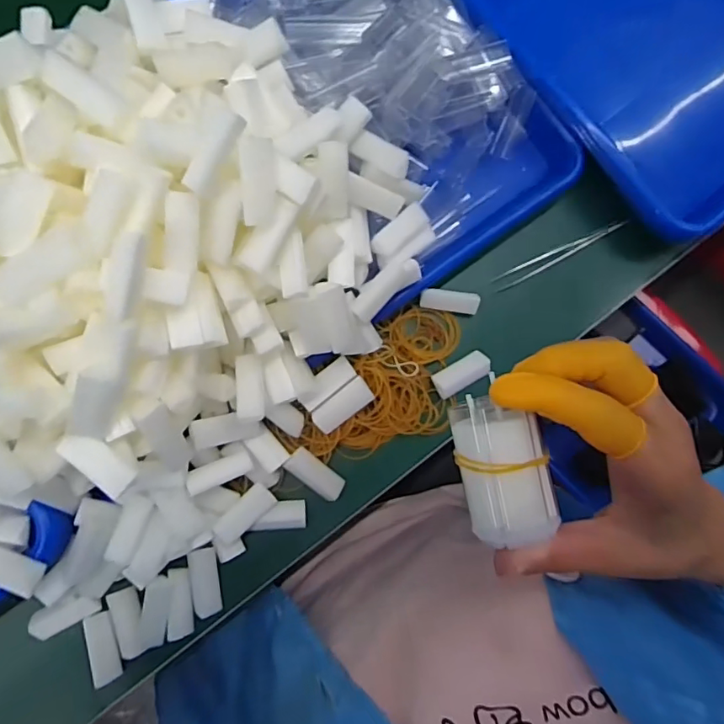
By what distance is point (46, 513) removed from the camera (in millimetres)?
349

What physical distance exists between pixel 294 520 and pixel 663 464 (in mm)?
267

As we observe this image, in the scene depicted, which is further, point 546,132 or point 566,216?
point 566,216

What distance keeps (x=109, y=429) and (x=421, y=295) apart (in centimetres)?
24.7

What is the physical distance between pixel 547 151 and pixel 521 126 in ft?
0.097

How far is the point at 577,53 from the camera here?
707mm

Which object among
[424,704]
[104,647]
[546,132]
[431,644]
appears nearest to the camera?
[424,704]

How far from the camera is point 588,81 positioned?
2.360ft

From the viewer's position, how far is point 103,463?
1.010ft

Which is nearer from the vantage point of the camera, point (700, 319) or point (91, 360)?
point (91, 360)

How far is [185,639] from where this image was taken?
0.383 metres

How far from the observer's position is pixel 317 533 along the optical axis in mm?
410

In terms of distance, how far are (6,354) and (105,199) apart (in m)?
0.096

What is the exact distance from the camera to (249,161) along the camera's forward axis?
0.284 m

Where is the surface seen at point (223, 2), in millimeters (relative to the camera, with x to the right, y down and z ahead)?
(-109, -284, 421)

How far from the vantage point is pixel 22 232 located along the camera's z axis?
27.9 cm

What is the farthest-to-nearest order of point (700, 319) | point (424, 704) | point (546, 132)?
point (700, 319) → point (546, 132) → point (424, 704)

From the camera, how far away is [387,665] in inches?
11.29

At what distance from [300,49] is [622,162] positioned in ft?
0.876

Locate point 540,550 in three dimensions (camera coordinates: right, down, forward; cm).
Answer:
(7.6, 8.1, 22.9)

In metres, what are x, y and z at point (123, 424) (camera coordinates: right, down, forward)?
(-0.139, 0.037, 0.310)

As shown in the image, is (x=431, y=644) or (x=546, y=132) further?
(x=546, y=132)

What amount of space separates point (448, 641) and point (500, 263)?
347mm
